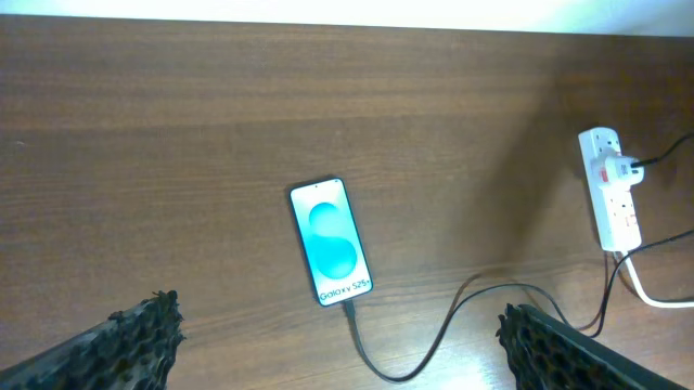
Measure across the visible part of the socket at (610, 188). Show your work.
True size: about 5.9 cm
Edges: (590, 193), (626, 185)
Size in the image = sqrt((626 - 590)^2 + (193 - 185)^2) = 37 px
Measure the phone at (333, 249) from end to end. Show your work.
True size: about 15.7 cm
Edges: (314, 183), (347, 298)
Size in the image = sqrt((347 - 314)^2 + (298 - 183)^2) = 120 px
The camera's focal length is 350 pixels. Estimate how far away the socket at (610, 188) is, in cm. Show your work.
Distance = focal length * true size / size in the image = 350 * 5.9 / 37 = 55.8 cm
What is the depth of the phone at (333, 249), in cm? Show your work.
Distance = focal length * true size / size in the image = 350 * 15.7 / 120 = 45.8 cm
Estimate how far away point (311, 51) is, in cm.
51.8
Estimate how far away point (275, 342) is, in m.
0.44
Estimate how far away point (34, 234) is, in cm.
39.3
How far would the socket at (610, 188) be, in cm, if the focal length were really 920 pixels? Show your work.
Distance = focal length * true size / size in the image = 920 * 5.9 / 37 = 146.7 cm
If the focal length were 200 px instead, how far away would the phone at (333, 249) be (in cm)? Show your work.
Distance = focal length * true size / size in the image = 200 * 15.7 / 120 = 26.2 cm
